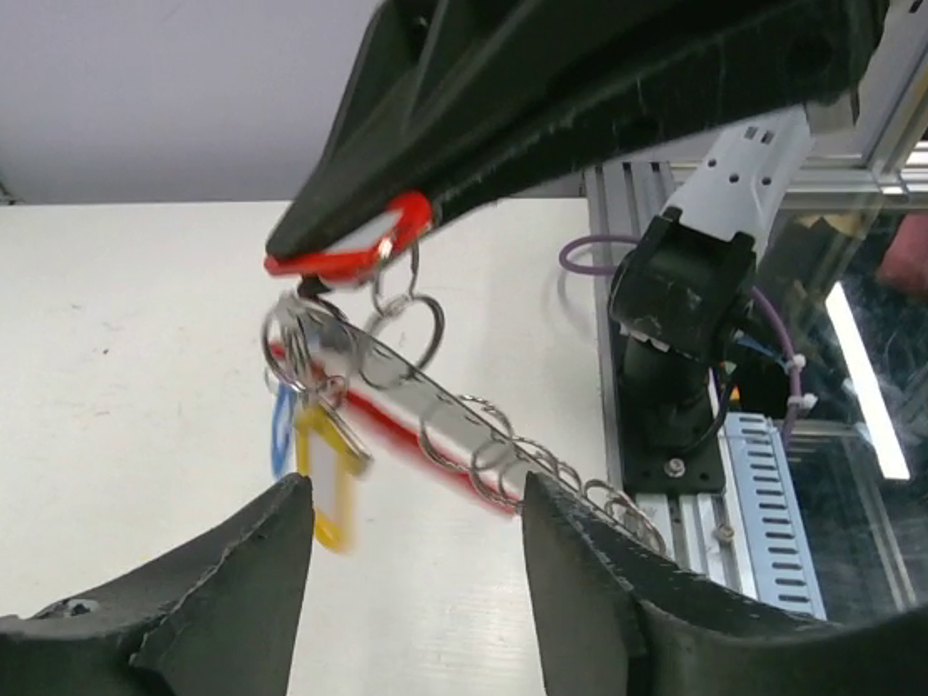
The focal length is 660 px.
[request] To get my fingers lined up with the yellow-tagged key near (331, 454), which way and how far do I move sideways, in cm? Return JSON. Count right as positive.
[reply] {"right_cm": -2.3}
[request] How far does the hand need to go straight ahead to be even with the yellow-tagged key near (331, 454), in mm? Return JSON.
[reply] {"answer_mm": 15}
